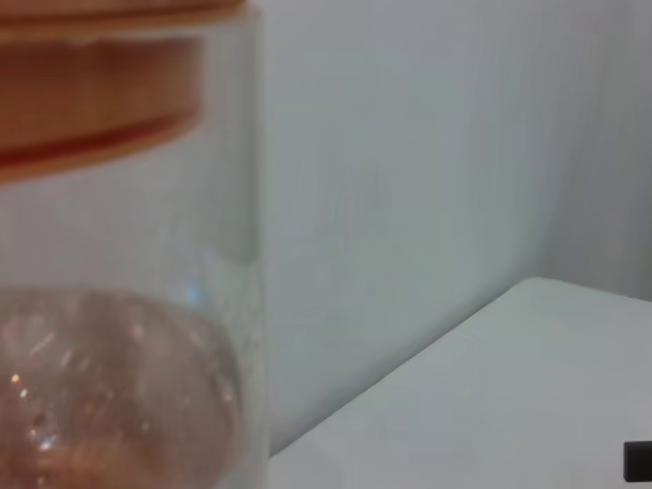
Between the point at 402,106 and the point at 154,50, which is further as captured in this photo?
the point at 402,106

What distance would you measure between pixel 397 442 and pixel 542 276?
36.7 centimetres

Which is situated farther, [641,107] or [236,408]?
[641,107]

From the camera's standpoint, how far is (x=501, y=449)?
0.574 meters

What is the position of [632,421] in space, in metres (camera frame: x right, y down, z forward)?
(0.227, 0.131, 0.611)

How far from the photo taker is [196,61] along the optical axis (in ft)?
1.568

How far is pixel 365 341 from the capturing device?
647mm

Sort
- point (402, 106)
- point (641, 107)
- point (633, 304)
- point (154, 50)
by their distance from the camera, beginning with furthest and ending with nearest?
point (641, 107) → point (633, 304) → point (402, 106) → point (154, 50)

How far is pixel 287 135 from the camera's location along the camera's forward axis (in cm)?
52.3

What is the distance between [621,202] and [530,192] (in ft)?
0.834

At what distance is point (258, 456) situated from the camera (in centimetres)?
54.8

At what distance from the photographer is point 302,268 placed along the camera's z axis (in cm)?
56.6

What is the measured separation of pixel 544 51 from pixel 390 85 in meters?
0.243

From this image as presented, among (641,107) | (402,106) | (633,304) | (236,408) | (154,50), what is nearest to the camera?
(154,50)

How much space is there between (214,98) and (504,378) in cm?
33.7

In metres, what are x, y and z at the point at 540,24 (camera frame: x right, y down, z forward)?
(0.192, -0.197, 0.756)

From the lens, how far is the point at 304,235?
0.560 metres

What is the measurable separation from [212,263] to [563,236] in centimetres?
51.9

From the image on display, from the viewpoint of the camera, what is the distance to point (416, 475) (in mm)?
546

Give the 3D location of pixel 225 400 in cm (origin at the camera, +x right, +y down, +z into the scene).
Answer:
(-6.2, 9.7, 51.8)

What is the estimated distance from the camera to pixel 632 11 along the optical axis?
0.909 metres

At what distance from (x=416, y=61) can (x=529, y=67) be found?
0.183m

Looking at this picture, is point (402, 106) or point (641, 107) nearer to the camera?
point (402, 106)
